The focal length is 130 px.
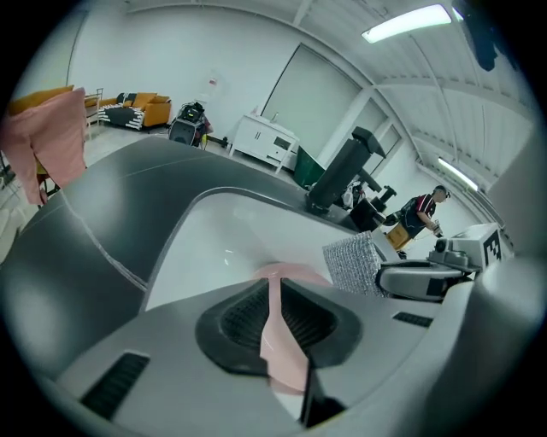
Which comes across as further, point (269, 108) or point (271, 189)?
point (269, 108)

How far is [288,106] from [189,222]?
2.873 m

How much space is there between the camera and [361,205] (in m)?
0.325

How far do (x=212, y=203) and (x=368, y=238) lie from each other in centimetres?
19.4

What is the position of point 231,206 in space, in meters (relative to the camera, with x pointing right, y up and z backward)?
(-0.064, 0.016, -0.186)

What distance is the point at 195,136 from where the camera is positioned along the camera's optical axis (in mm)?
1430

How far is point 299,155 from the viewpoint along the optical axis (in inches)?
89.07

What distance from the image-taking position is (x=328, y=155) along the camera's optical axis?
8.523 ft

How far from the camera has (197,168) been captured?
0.580ft

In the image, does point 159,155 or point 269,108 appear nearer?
point 159,155

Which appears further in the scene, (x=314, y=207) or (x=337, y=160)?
(x=314, y=207)

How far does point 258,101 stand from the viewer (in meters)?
1.871

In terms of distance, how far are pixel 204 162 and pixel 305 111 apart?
284.7cm

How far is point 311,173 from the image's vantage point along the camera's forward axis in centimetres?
224.6

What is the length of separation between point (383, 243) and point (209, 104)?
301.9cm

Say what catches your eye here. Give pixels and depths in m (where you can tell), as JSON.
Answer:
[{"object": "angular black faucet", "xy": [342, 175], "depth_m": 0.214}, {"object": "white sink", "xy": [214, 230]}, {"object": "scrubber", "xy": [352, 263], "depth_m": 0.127}, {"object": "pink plate", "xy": [286, 363]}]

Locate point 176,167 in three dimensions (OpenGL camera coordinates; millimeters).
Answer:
(-143, 74, -157)

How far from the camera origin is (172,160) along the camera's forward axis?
16.1 centimetres
